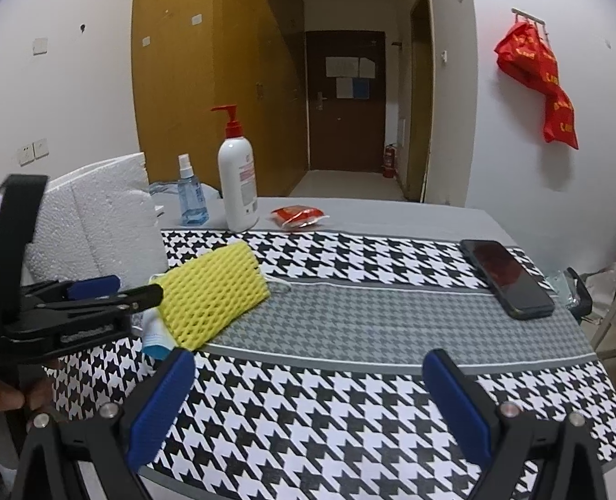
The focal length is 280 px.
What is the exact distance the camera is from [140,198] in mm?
273

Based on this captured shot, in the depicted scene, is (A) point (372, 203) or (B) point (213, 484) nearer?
(B) point (213, 484)

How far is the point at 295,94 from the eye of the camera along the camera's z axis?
9.560ft

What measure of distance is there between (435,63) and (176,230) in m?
1.98

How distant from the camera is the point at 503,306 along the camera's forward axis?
254 millimetres

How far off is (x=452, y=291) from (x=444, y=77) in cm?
171.7

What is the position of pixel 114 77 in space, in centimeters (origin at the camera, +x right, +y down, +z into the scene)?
(-110.0, -102.1, 110.3)

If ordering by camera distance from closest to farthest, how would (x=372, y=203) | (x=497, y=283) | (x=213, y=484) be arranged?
(x=213, y=484), (x=497, y=283), (x=372, y=203)

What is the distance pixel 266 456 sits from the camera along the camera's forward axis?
0.14 meters

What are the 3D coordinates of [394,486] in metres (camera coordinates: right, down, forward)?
(0.054, 0.143, 0.121)

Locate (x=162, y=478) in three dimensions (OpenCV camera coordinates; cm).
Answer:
(-9.8, 14.9, 12.1)

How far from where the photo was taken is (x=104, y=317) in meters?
0.13

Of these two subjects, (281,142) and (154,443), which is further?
(281,142)

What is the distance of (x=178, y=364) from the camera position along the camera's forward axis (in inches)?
3.63

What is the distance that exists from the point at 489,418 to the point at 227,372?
19.9cm

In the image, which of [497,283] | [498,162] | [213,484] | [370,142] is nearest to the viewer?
[213,484]

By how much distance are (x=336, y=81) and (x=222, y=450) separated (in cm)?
395.3

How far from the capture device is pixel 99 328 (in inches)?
5.08

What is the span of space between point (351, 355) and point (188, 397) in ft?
0.46

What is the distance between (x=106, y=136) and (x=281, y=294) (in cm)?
155.7

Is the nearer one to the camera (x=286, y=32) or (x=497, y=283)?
(x=497, y=283)

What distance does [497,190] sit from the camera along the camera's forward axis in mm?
1131

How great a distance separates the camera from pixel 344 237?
0.41 metres
